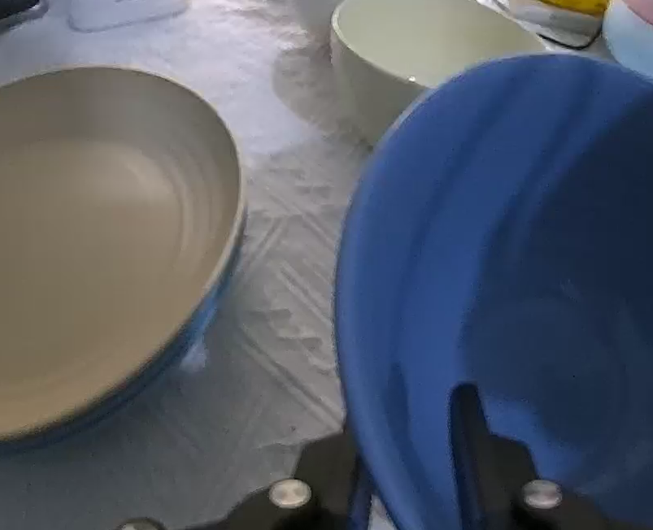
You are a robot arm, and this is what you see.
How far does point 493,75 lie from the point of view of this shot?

0.13 metres

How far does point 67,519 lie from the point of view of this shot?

0.14 metres

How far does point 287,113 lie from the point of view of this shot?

0.28 metres

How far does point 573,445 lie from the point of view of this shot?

0.15 metres

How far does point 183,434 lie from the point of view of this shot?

0.17 metres

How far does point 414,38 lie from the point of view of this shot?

0.27 metres

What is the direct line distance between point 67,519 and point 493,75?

0.20 metres

